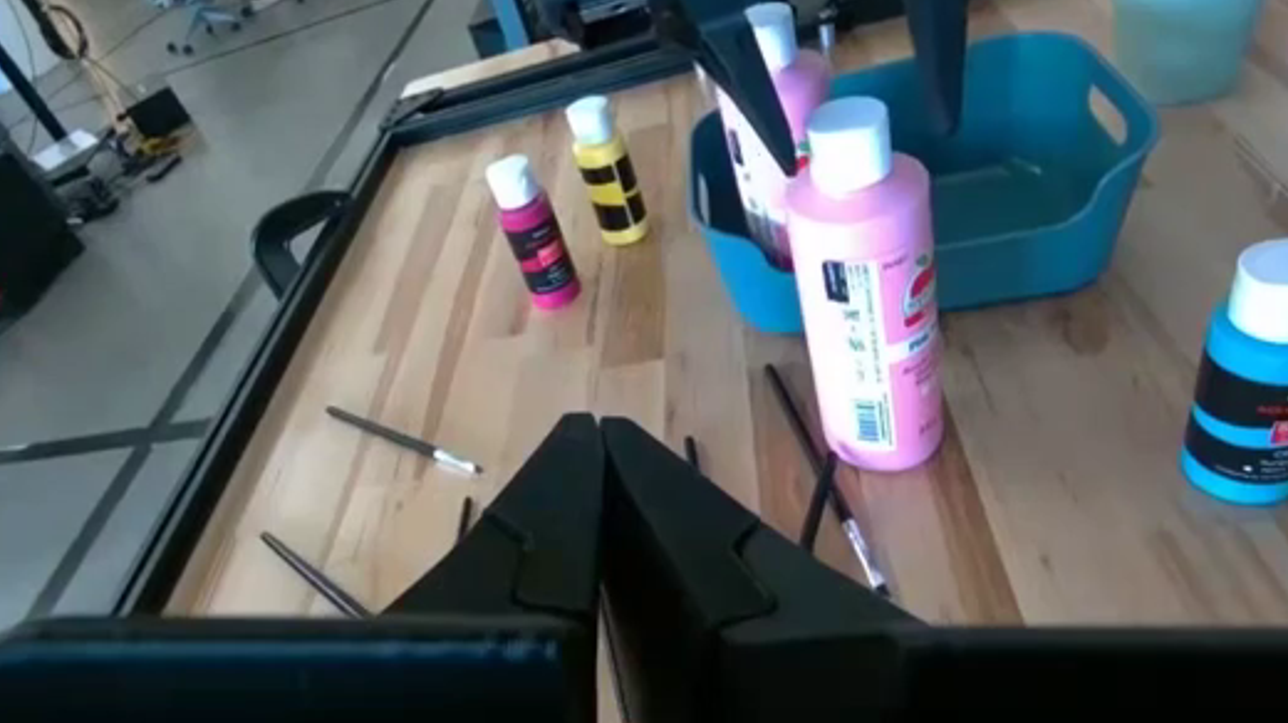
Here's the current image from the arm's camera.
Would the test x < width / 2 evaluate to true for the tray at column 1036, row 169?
no
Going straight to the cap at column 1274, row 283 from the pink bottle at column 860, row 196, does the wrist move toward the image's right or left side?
right
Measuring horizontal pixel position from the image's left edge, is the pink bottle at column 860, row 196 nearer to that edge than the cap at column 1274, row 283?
yes
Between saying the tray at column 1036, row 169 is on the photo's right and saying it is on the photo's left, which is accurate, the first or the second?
the first
